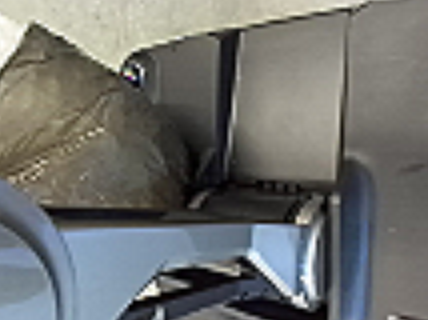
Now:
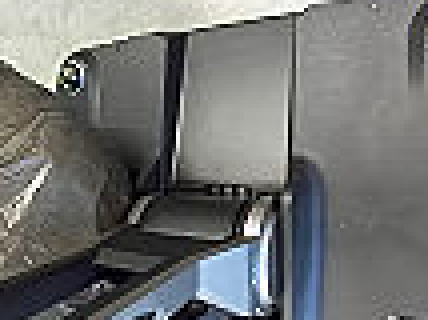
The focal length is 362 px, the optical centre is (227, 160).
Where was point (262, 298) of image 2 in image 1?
[308, 293]
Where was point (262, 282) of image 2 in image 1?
[309, 277]
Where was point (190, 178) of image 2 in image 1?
[242, 173]
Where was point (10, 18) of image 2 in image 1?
[73, 12]
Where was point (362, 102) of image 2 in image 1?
[417, 104]
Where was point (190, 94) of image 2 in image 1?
[242, 90]
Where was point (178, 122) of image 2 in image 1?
[229, 120]
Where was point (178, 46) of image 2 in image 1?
[229, 45]
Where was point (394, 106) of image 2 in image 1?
out of view
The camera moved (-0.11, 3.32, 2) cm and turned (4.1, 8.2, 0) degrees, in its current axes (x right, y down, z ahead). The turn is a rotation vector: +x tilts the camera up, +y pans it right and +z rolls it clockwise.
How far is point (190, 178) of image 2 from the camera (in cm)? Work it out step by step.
Match in image 1: (242, 173)
Lens distortion: small
Without the rotation = (242, 173) rotated by (-4.1, -8.2, 0) degrees = (190, 199)
Shift in y = 199 - 178 = 21 px
Pixels from centre = 199 - 160 = 39 px
Depth = (focal length · move down - pixels from centre · move ahead) / shift = (362 · 3.32 - 39 · 2) / 21 = (1201.84 - 78) / 21 = 1123.84 / 21 = 53.5 cm
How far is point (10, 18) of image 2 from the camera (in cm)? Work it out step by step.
Match in image 1: (73, 12)
Lens distortion: small
Without the rotation = (73, 12) rotated by (-4.1, -8.2, 0) degrees = (13, 32)
Shift in y = 32 - 18 = 14 px
Pixels from centre = 32 - 160 = -128 px
Depth = (focal length · move down - pixels from centre · move ahead) / shift = (362 · 3.32 - (-128) · 2) / 14 = (1201.84 - (-256)) / 14 = 1457.84 / 14 = 104.1 cm
